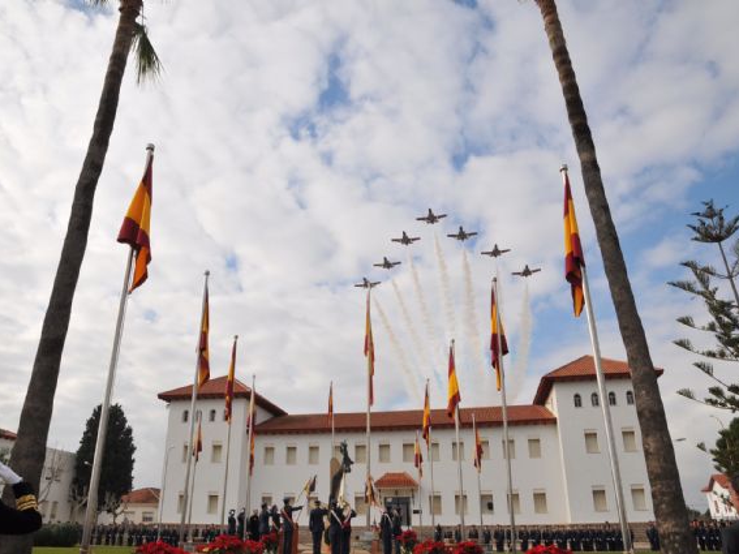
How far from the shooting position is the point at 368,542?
30.4 meters

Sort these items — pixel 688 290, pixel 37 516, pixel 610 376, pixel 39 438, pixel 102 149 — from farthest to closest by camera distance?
pixel 610 376 → pixel 688 290 → pixel 102 149 → pixel 39 438 → pixel 37 516

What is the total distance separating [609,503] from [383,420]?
1731 cm

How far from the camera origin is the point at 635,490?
3989 centimetres

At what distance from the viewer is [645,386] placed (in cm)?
769

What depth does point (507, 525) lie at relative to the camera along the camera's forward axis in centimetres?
4022

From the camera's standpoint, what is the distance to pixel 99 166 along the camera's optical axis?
9313 mm

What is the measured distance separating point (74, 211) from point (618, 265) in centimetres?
848

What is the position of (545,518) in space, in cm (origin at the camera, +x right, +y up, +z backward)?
(1248, -1715, -4054)

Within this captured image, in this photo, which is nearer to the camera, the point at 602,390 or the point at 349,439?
the point at 602,390

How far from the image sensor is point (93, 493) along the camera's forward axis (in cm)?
834

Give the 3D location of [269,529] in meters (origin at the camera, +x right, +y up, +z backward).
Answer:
(-3.91, -9.85, -21.83)

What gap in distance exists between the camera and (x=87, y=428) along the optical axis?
53.9 metres

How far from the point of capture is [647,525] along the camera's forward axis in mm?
37602

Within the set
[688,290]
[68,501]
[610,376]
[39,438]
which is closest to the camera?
[39,438]

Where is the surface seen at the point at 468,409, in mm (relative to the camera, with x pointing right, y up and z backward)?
(8032, -10826, -46171)

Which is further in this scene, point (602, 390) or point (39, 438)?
point (602, 390)

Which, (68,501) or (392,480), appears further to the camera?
(68,501)

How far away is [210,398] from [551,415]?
27.8 metres

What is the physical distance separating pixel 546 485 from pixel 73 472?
142 feet

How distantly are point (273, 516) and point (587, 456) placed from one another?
29.7 meters

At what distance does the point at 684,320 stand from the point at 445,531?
940 inches

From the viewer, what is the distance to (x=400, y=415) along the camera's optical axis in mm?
47143
